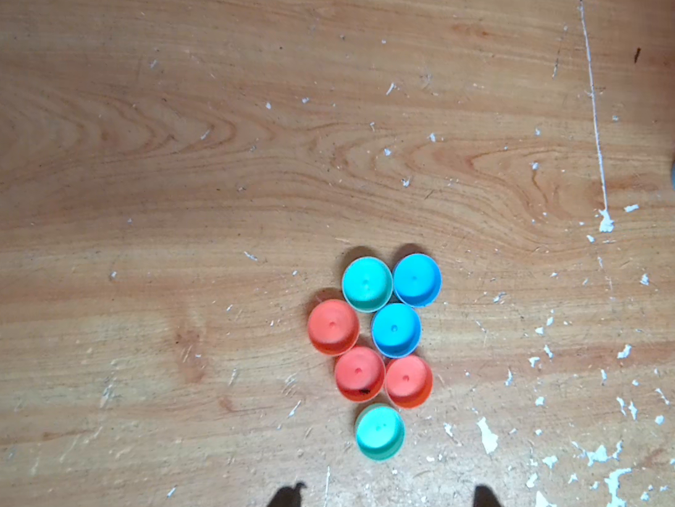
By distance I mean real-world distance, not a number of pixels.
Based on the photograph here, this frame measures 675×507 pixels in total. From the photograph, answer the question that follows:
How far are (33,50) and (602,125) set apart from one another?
296 mm

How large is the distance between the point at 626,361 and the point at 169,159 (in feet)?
0.918

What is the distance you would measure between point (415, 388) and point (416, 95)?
14.8cm

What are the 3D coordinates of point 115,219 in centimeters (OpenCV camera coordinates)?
(-10.1, -1.4, 20.4)

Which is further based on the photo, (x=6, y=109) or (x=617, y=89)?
(x=617, y=89)

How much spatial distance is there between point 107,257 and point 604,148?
277 millimetres

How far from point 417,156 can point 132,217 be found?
144 millimetres

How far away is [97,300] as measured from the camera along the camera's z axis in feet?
0.663

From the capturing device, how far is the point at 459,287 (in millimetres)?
225

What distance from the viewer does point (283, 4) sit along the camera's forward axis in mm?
217

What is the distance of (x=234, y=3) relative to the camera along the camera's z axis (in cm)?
21.4

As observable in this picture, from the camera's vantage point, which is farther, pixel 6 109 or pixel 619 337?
pixel 619 337

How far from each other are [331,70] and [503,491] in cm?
23.7

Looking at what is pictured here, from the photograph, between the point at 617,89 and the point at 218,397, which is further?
the point at 617,89

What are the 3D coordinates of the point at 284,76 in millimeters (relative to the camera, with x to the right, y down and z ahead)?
(-25, -82, 216)

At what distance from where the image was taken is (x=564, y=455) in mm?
231

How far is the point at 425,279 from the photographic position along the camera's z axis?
21.9 cm

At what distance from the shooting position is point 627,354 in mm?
239

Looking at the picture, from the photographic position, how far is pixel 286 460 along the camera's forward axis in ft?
0.691

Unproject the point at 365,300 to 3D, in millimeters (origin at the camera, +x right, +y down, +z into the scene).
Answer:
(16, 23, 215)

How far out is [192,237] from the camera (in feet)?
0.684
